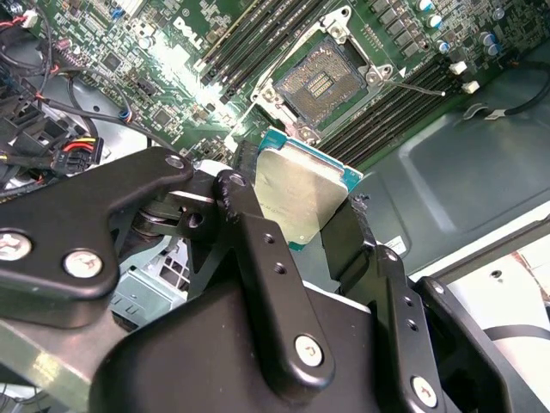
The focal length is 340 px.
Find the distance between pixel (479, 199) and pixel (149, 304).
A. 49.8 cm
B. 28.7 cm
Answer: B
How far is pixel (149, 304) from me, looking through this camera?
A. 9.8 cm
B. 32.1 cm
C. 17.8 cm
D. 5.4 cm
Answer: B
From this vantage point, how far off is pixel (270, 347)?
A. 1.9 cm
B. 3.5 cm
C. 6.3 cm
Answer: C
